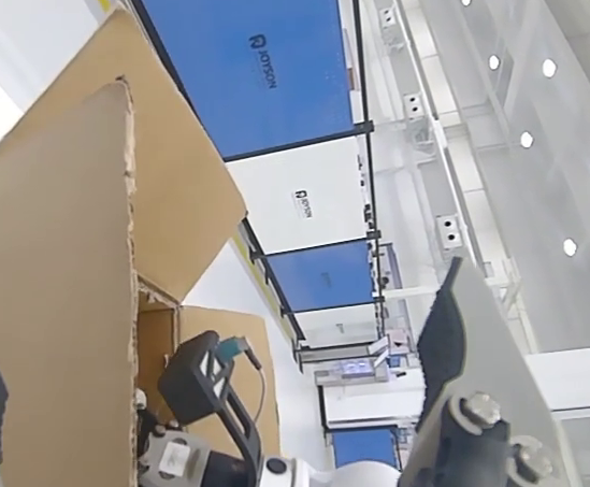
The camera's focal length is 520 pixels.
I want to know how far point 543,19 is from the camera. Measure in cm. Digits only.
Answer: 636.2
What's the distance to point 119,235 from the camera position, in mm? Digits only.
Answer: 183
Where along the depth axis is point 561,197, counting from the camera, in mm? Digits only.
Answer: 6856
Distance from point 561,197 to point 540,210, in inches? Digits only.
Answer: 10.9
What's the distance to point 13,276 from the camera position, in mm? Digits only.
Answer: 198
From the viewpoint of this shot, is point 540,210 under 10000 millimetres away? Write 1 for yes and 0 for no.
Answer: 1
